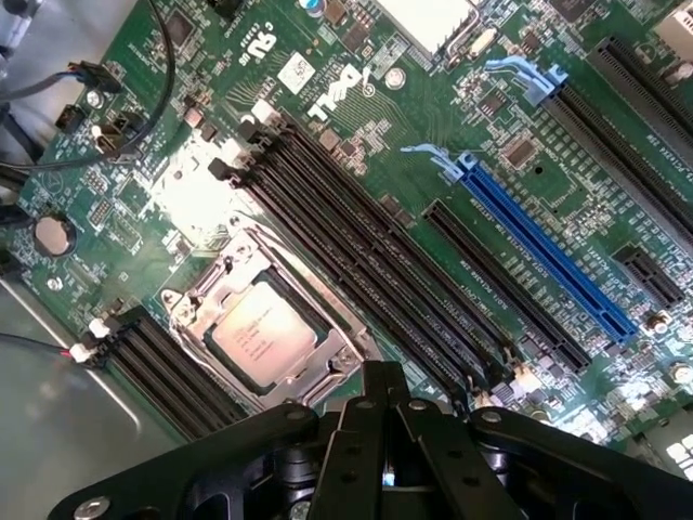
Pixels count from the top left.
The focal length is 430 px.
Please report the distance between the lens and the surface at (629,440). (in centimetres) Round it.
18cm.

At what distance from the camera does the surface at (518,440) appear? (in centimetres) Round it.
10cm.

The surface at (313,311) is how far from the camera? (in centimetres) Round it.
19cm.

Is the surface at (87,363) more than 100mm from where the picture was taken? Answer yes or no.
Yes.

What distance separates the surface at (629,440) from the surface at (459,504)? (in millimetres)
156mm.

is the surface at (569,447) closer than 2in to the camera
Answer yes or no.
No.

